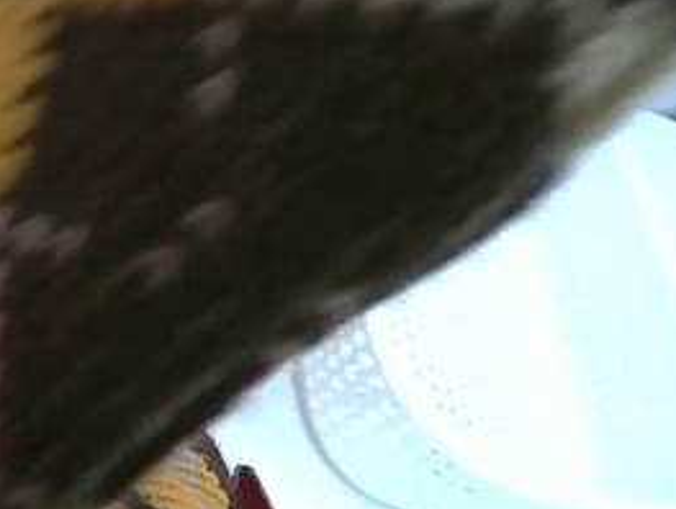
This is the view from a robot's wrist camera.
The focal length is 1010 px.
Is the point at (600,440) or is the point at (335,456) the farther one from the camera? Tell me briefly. Looks like the point at (600,440).
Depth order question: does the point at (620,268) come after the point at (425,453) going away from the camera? Yes.
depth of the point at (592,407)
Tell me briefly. Somewhere near 60.8 cm.
